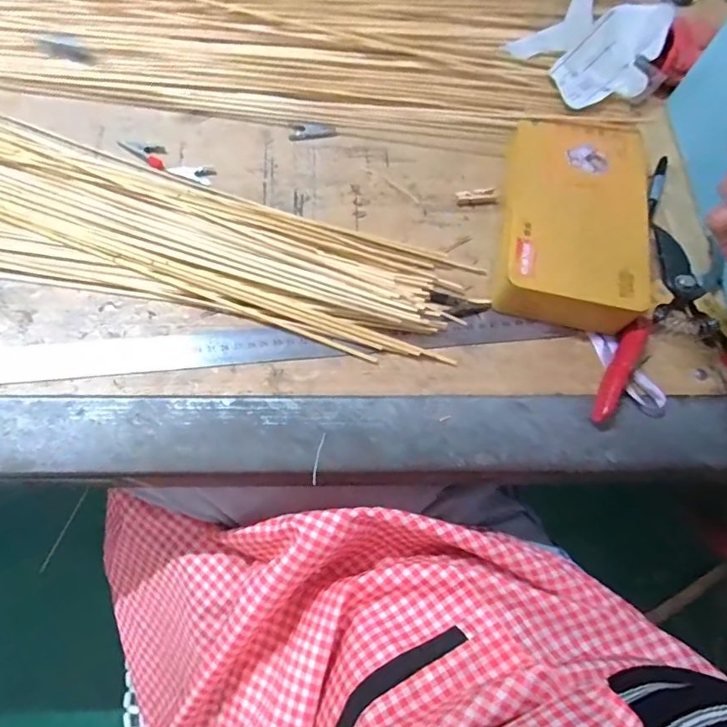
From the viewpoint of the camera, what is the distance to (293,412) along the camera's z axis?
0.365 m

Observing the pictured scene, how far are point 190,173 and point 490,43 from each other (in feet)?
1.040

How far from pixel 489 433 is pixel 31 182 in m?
0.417

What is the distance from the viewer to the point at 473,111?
0.495 meters

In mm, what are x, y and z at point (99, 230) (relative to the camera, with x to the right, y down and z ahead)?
(-211, -106, 394)

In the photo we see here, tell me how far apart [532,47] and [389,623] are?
535mm

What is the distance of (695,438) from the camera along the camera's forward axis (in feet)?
1.301

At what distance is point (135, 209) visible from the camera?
0.405 meters

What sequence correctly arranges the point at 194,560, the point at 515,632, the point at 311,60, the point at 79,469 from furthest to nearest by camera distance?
1. the point at 311,60
2. the point at 194,560
3. the point at 515,632
4. the point at 79,469

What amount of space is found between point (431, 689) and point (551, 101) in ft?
1.645

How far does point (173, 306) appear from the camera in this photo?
15.32 inches

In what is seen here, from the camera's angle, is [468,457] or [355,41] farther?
[355,41]

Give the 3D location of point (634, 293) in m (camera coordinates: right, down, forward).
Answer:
(0.194, -0.049, 0.395)

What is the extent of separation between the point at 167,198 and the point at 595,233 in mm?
339

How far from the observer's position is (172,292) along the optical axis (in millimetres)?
386

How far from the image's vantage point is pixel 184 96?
0.468m

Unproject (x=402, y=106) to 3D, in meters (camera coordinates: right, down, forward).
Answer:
(0.033, -0.238, 0.492)

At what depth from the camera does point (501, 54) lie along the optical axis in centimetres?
52.0

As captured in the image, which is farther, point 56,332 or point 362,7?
point 362,7

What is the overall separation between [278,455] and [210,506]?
9.9cm

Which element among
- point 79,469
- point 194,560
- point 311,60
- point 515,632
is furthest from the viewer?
point 311,60

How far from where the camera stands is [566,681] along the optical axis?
0.979ft

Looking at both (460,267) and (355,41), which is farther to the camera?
(355,41)
